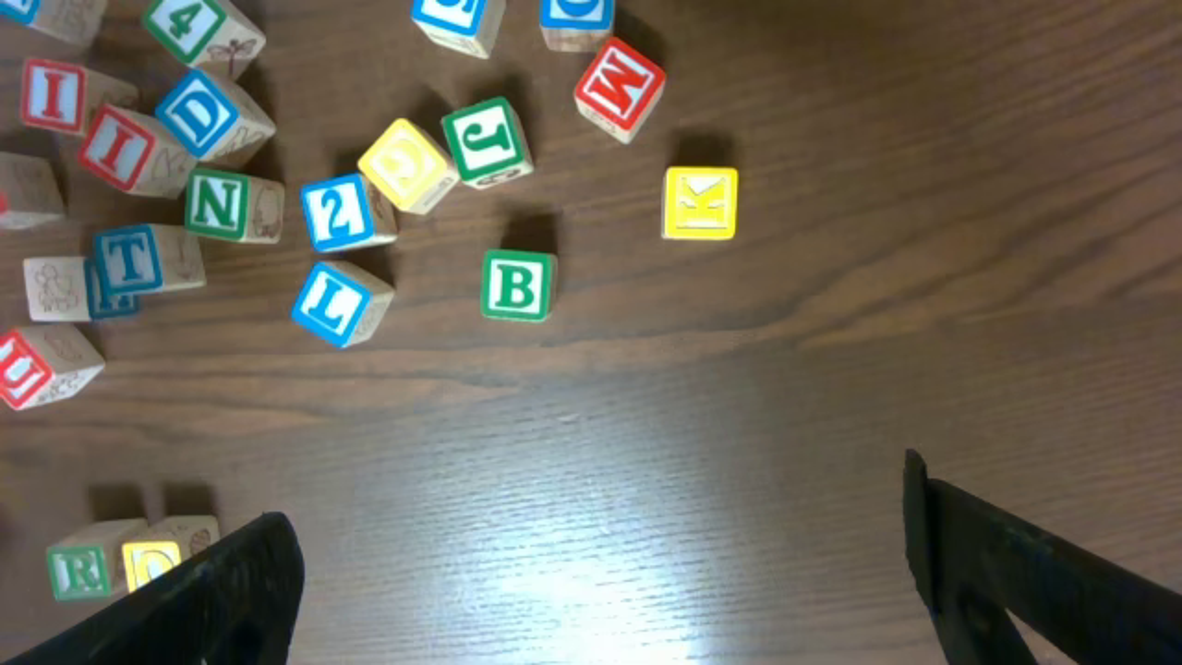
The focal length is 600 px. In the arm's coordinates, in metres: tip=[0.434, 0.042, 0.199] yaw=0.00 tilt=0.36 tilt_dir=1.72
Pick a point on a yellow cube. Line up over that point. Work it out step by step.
Yellow cube: pixel (699, 187)
Going straight down, the gripper lands at: (611, 370)
Offset right in the picture ≈ 0.038 m
Offset up in the picture ≈ 0.084 m
Picture right, in the arm's axes = (cos(yaw), sin(yaw)) = (cos(0.00), sin(0.00)) = (1.000, 0.000)
Picture up, in the arm's axes = (-sin(yaw), cos(yaw)) = (0.000, 1.000)
Move = offset right × picture right + offset up × picture up = 0.038 × (1.000, 0.000) + 0.084 × (0.000, 1.000) = (0.038, 0.084) m
Target = tip + move = (0.434, 0.042) + (0.038, 0.084) = (0.472, 0.126) m
Distance to move = √(0.038² + 0.084²) = 0.092 m
Lined up before the move (within 0.02 m)? 0.092 ≥ 0.02, so no
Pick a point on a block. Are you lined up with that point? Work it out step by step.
Block: pixel (621, 85)
Going straight down, the gripper lands at: (611, 370)
Offset right in the picture ≈ 0.005 m
Offset up in the picture ≈ 0.127 m
Picture right, in the arm's axes = (cos(yaw), sin(yaw)) = (cos(0.00), sin(0.00)) = (1.000, 0.000)
Picture up, in the arm's axes = (-sin(yaw), cos(yaw)) = (0.000, 1.000)
Move = offset right × picture right + offset up × picture up = 0.005 × (1.000, 0.000) + 0.127 × (0.000, 1.000) = (0.005, 0.127) m
Target = tip + move = (0.434, 0.042) + (0.005, 0.127) = (0.439, 0.169) m
Distance to move = √(0.005² + 0.127²) = 0.127 m
Lined up (within 0.02 m)? 0.127 ≥ 0.02, so no
